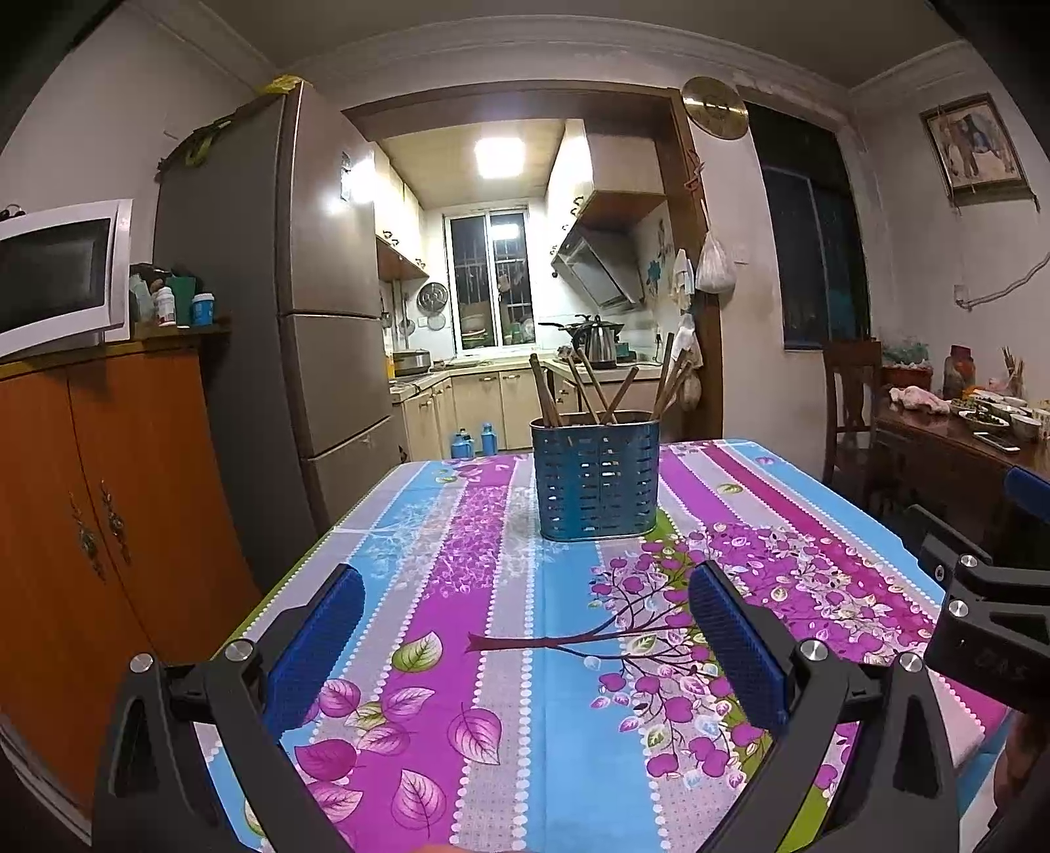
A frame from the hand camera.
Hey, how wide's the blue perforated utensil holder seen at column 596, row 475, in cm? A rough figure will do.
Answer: 15 cm
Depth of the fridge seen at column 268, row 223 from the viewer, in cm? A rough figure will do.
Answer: 73 cm
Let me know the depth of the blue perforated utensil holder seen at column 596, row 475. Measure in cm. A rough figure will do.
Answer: 46 cm
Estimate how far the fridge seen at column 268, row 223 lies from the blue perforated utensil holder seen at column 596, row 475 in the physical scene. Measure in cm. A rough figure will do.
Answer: 96 cm
